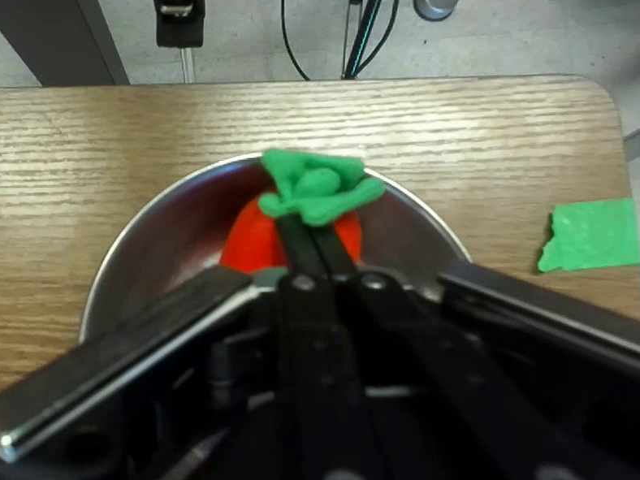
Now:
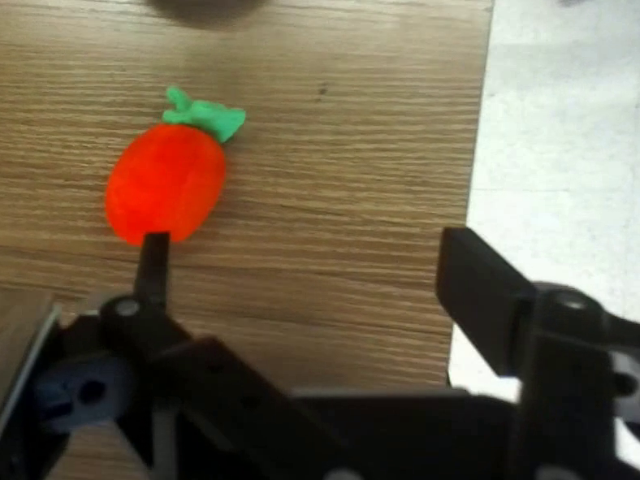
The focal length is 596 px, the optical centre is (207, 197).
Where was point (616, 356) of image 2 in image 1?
on the gripper
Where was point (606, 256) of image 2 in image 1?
out of view
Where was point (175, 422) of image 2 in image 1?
on the gripper
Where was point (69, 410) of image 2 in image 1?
on the gripper
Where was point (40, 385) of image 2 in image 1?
on the gripper
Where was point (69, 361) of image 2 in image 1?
on the gripper
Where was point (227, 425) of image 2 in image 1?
on the gripper
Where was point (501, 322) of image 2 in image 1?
on the gripper
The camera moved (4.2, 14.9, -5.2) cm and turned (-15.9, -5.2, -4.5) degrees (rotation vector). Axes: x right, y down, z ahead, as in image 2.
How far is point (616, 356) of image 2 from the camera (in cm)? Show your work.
In image 1: it moves with the camera, so can't triangulate
Depth ≈ 9.6 cm
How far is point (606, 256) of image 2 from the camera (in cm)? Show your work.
In image 1: out of view, so can't triangulate
Depth ≈ 96.4 cm
